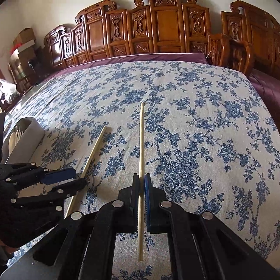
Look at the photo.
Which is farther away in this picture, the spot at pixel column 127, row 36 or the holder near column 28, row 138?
spot at pixel column 127, row 36
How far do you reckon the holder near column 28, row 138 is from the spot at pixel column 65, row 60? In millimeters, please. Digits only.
1584
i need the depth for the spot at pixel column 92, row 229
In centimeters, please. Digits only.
6.4
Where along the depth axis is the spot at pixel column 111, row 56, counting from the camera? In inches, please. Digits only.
43.1
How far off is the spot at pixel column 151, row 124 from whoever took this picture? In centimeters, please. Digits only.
23.4
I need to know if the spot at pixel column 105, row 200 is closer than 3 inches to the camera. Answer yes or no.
no
